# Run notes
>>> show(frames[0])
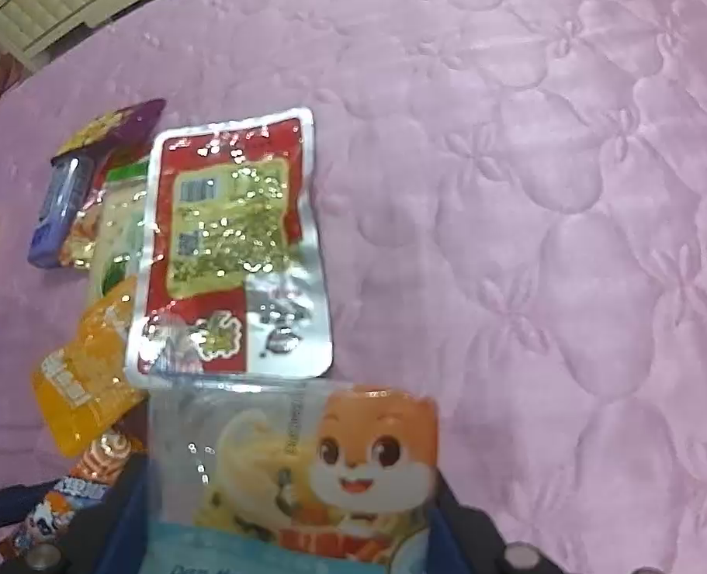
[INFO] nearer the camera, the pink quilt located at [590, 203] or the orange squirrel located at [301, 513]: the orange squirrel
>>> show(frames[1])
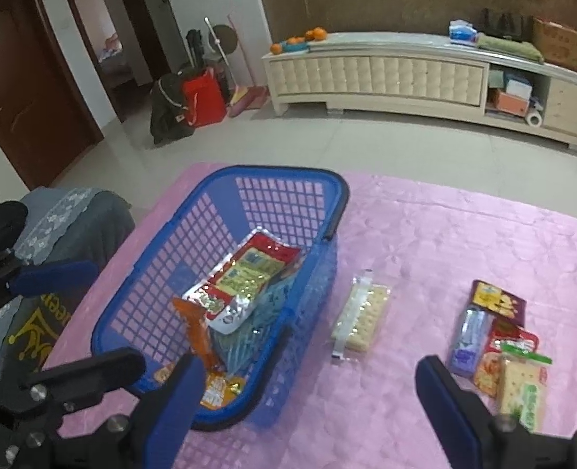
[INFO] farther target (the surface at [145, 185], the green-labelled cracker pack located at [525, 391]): the surface at [145, 185]
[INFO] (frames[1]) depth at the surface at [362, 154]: 133.4 cm
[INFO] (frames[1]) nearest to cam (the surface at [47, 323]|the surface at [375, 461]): the surface at [375, 461]
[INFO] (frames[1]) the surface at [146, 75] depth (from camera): 326.1 cm
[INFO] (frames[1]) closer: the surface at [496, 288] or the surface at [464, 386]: the surface at [464, 386]
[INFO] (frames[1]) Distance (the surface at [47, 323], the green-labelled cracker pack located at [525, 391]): 89.2 cm
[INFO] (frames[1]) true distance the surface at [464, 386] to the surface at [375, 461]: 11.6 cm
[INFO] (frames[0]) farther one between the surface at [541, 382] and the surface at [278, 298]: the surface at [278, 298]
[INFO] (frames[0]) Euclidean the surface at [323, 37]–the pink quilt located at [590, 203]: 18.3 cm
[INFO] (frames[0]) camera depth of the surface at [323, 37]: 26.2 cm
